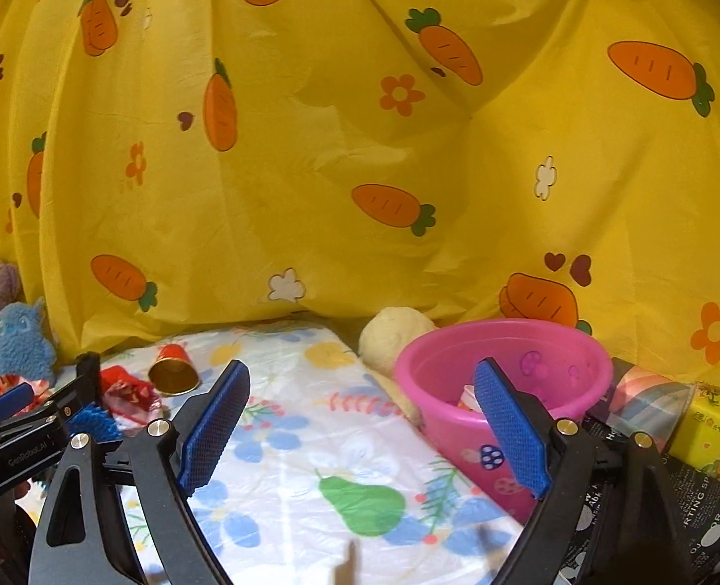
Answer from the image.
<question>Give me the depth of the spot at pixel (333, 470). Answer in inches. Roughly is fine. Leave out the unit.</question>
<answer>10</answer>
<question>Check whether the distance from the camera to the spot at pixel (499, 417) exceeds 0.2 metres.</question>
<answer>no</answer>
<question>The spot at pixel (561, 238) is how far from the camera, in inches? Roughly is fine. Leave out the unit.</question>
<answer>15</answer>
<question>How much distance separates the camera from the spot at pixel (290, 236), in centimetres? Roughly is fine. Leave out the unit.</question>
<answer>50</answer>
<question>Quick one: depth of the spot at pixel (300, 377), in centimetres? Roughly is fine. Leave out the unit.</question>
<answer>41</answer>
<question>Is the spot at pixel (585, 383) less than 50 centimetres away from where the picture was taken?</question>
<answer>yes</answer>
